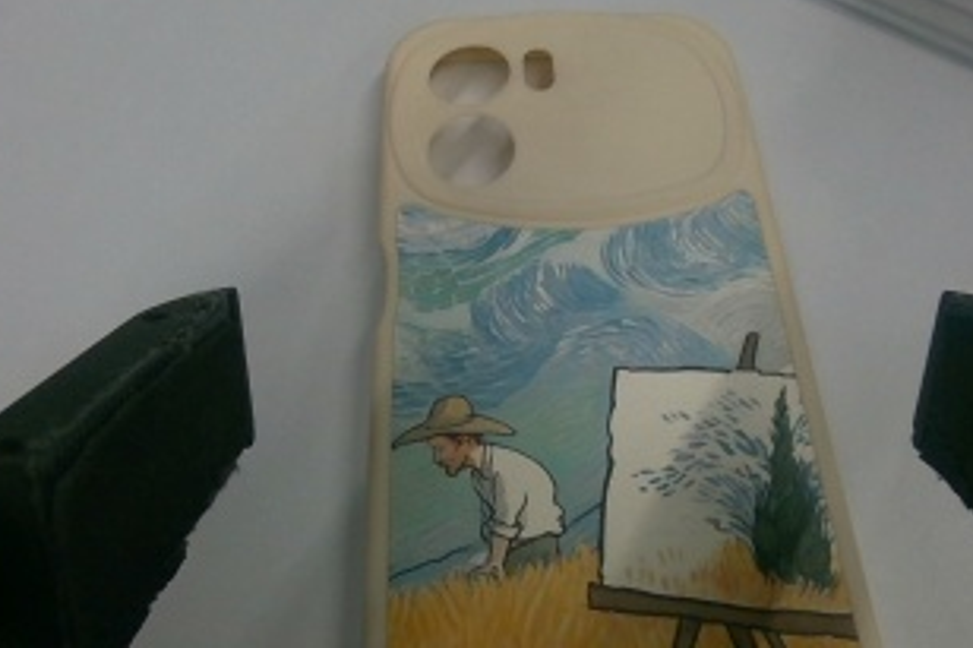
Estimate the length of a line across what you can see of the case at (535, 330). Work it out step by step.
Actual span ≈ 7.9 cm
Edges: (380, 330), (800, 330)
Apparent span = 800 - 380 = 420 px
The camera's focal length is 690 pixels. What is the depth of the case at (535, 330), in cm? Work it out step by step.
Depth = focal length * actual span / apparent span = 690 * 7.9 / 420 = 13.0 cm
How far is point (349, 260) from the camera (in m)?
0.15
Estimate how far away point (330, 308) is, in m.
0.14
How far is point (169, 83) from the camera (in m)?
0.17
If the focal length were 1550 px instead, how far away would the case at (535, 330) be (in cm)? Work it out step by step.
Depth = focal length * actual span / apparent span = 1550 * 7.9 / 420 = 29.2 cm
